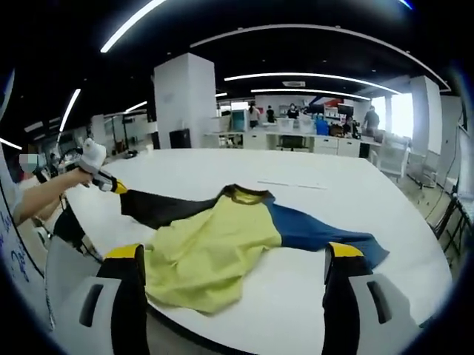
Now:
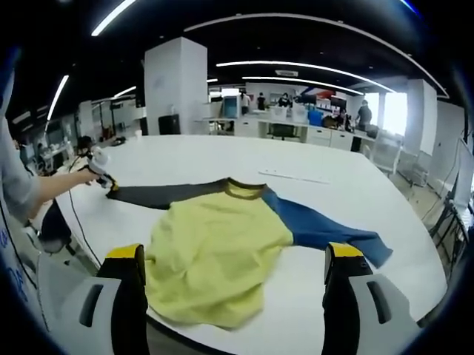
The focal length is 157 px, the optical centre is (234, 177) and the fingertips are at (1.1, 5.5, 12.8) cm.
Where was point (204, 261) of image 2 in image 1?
[196, 254]
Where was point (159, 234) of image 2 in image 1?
[161, 231]
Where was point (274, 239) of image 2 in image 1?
[261, 239]
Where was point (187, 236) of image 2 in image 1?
[185, 232]
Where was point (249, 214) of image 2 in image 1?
[247, 218]
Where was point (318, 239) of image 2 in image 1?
[308, 241]
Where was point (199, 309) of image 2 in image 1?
[184, 293]
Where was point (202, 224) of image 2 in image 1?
[202, 224]
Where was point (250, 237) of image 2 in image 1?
[243, 237]
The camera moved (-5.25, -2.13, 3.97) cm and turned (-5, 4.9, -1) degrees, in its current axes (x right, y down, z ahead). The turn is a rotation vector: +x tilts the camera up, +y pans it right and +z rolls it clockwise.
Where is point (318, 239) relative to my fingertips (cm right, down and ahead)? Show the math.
In image 1: (308, 241)
Lens distortion: too large to triangulate
Depth by eye ≈ 28.5 cm
Right of the camera ≈ 18.4 cm
Down from the camera ≈ 13.5 cm
Offset = (right, down, depth) - fingertips = (18.4, 13.5, 28.5) - (1.1, 5.5, 12.8) = (17.3, 8.0, 15.7) cm
Between the fingers? no
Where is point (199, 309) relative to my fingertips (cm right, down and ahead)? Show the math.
In image 1: (184, 293)
Lens distortion: too large to triangulate
Depth by eye ≈ 16.3 cm
Right of the camera ≈ -5.0 cm
Down from the camera ≈ 19.1 cm
Offset = (right, down, depth) - fingertips = (-5.0, 19.1, 16.3) - (1.1, 5.5, 12.8) = (-6.1, 13.6, 3.5) cm
Between the fingers? no
